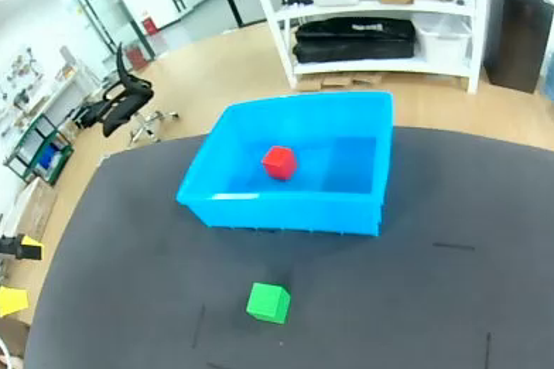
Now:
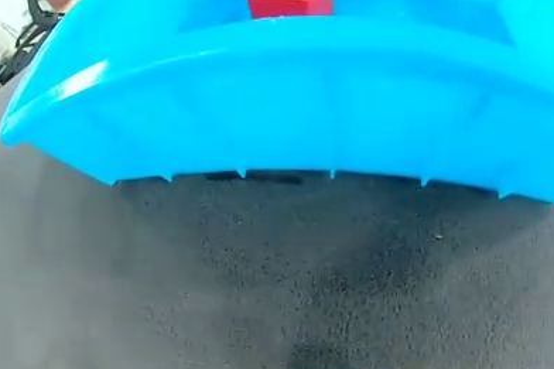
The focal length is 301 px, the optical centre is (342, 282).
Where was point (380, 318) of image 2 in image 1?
[290, 274]
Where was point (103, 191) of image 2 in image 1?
[207, 230]
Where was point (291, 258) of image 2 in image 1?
[267, 255]
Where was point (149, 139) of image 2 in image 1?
[228, 214]
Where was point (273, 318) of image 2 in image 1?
[258, 273]
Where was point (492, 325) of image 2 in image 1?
[330, 280]
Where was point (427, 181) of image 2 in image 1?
[312, 231]
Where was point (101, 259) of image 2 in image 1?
[202, 253]
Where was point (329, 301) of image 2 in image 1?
[276, 268]
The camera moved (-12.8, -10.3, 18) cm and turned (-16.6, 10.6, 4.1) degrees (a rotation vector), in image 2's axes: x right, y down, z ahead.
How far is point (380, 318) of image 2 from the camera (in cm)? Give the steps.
Match in image 1: (290, 274)
Lens distortion: small
Without the rotation = (290, 274) rotated by (16.6, -10.6, -4.1) degrees = (221, 187)
Shift in x = 221 - 380 = -159 px
Pixels from centre = 221 - 342 = -121 px
Depth = (focal length × move right - pixels from centre × move ahead) / shift = (301 × (-12.8) - (-121) × 18) / (-159) = (-3852.8 - (-2178)) / (-159) = -1674.8 / (-159) = 10.5 cm
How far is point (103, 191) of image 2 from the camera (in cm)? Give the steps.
Match in image 1: (207, 230)
Lens distortion: too large to triangulate
Estimated depth ≈ 10.8 cm
